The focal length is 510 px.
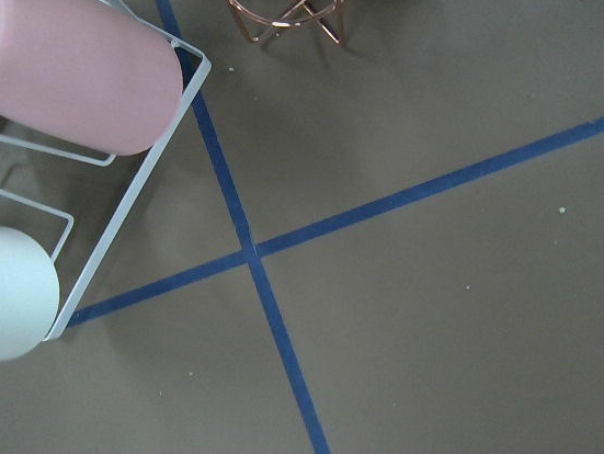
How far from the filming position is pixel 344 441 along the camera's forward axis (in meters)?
0.328

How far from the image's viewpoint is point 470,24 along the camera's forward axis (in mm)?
339

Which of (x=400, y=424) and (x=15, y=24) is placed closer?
(x=15, y=24)

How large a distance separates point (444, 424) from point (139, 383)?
205mm

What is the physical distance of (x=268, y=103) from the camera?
351 mm

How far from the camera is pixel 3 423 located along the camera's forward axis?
0.356 meters

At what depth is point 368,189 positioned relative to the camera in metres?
0.338

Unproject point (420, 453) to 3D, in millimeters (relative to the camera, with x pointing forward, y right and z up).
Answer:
(321, 75, -144)

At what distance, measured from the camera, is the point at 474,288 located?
0.325 metres

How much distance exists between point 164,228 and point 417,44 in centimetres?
21.0

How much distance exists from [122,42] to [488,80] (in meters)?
0.225

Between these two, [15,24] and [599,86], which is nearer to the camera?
[15,24]

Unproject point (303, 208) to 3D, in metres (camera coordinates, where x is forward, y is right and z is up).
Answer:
(0.343, 0.001, 0.012)

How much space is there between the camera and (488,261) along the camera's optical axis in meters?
0.325

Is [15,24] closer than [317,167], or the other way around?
[15,24]

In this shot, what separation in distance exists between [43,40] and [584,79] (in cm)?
30.9

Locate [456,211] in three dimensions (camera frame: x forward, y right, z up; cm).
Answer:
(33.0, 10.0, 1.0)

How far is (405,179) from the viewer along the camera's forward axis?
1.102ft

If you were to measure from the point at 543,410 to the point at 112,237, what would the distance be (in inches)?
11.98

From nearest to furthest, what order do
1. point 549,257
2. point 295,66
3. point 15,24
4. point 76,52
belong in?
1. point 15,24
2. point 76,52
3. point 549,257
4. point 295,66

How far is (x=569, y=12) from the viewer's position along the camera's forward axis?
331 mm

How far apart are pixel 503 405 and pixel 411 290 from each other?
0.091m

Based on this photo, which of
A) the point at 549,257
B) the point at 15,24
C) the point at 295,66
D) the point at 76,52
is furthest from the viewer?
the point at 295,66
